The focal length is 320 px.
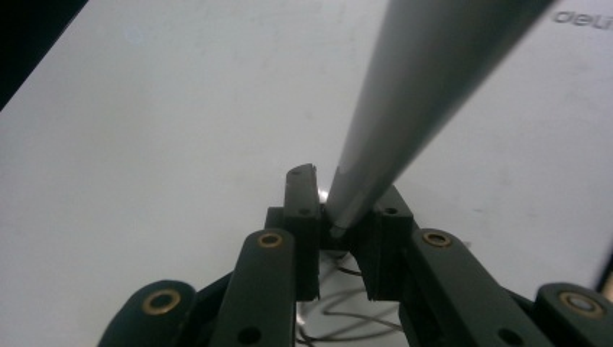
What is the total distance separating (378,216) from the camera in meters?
0.076

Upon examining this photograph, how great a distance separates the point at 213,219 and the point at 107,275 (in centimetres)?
6.5

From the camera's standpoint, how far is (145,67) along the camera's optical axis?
0.207 m

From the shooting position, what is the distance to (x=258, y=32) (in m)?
0.178

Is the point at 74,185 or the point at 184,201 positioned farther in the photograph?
the point at 74,185

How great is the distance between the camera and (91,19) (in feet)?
0.852

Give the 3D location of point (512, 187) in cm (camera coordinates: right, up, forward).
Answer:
(7.3, -0.5, 11.0)

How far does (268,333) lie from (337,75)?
12.5cm

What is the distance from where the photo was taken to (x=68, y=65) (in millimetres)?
250

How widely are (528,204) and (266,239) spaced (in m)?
0.092

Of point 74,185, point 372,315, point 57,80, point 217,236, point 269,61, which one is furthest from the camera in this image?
point 57,80

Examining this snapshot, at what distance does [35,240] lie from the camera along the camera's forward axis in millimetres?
188

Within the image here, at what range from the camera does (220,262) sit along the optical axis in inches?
5.26

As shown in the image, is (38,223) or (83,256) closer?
(83,256)

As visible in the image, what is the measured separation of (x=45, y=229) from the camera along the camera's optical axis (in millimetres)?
188

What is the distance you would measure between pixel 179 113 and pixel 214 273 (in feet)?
0.313

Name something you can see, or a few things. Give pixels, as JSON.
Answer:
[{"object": "slim grey pen", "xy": [404, 109]}]

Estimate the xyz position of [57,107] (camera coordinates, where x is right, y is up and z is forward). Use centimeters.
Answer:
(-18.8, 4.9, 23.5)
